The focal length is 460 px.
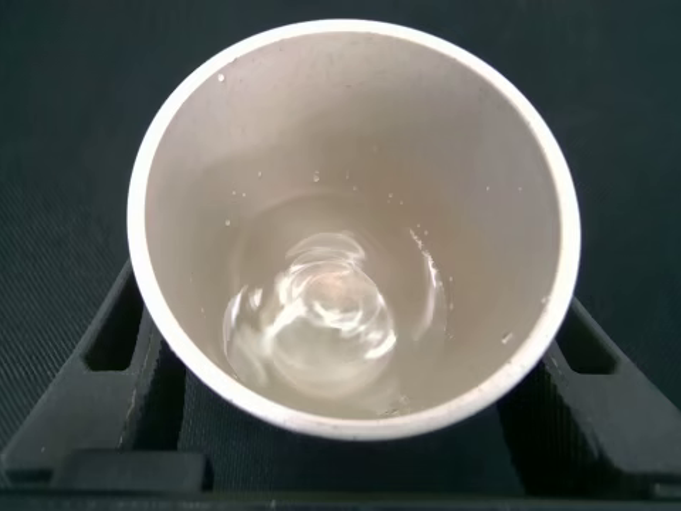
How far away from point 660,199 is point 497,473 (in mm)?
151

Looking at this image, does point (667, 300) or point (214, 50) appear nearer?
point (667, 300)

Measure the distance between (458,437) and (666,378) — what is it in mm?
87

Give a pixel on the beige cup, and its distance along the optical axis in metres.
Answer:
(353,156), 0.118 metres

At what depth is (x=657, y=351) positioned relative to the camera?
0.638ft

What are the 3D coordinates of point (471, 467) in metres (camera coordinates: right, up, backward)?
(0.045, -0.074, -0.166)

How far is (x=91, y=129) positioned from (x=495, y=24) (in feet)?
0.753

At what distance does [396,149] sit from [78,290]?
14.5cm

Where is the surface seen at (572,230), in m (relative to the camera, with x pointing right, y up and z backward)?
(0.037, 0.004, -0.079)

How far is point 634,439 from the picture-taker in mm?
74

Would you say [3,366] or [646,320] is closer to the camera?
[3,366]

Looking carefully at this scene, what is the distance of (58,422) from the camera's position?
0.066m

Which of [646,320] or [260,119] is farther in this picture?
[646,320]

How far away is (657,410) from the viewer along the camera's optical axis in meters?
0.078

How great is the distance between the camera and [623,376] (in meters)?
0.083

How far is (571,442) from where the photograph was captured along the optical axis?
0.078 metres

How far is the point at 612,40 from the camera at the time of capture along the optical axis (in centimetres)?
27.1

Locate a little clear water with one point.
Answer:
[311, 320]

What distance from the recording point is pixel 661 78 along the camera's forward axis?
262 millimetres
